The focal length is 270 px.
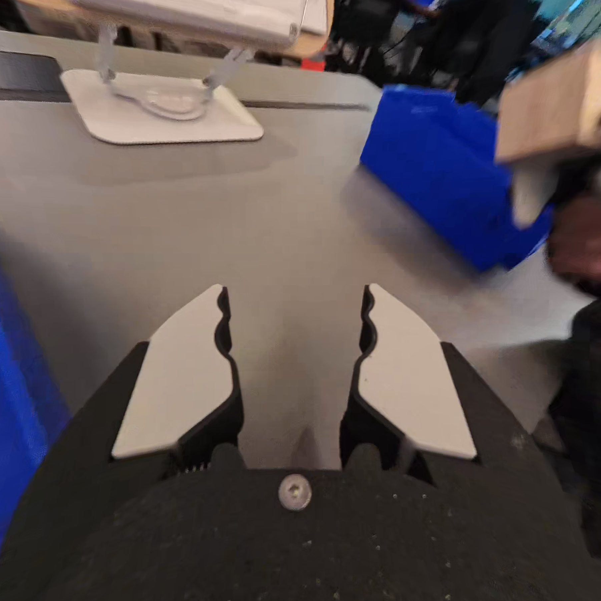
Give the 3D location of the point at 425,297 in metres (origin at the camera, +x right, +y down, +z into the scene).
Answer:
(0.147, -0.004, 0.316)

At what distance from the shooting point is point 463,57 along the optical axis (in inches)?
111.22

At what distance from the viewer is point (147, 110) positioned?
354 mm

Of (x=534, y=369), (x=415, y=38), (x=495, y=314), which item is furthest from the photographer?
(x=415, y=38)

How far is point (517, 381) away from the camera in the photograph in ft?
0.927

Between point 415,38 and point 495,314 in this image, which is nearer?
point 495,314

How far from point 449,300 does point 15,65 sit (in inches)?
23.93

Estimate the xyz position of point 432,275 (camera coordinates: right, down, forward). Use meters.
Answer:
(0.168, -0.031, 0.343)

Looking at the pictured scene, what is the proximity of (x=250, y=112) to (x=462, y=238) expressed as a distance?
38.8cm

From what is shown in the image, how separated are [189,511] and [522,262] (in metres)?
0.540

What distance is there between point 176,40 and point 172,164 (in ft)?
9.503

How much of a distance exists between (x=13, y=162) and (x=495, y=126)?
648 mm

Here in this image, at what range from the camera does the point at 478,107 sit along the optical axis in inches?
68.16

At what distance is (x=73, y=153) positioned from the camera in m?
0.283

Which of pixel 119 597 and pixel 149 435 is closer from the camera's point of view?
pixel 119 597

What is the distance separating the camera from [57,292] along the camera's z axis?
201 millimetres

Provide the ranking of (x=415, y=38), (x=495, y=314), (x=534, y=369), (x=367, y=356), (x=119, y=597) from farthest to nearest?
1. (x=415, y=38)
2. (x=495, y=314)
3. (x=534, y=369)
4. (x=367, y=356)
5. (x=119, y=597)

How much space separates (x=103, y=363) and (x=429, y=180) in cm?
42.7

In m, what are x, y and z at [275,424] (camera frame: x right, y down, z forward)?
(-0.018, 0.089, 0.193)

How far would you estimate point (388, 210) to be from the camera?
402 mm

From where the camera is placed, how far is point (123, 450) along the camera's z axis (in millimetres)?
59

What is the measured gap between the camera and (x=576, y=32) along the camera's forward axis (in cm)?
415.4

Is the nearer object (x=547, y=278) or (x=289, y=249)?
(x=289, y=249)
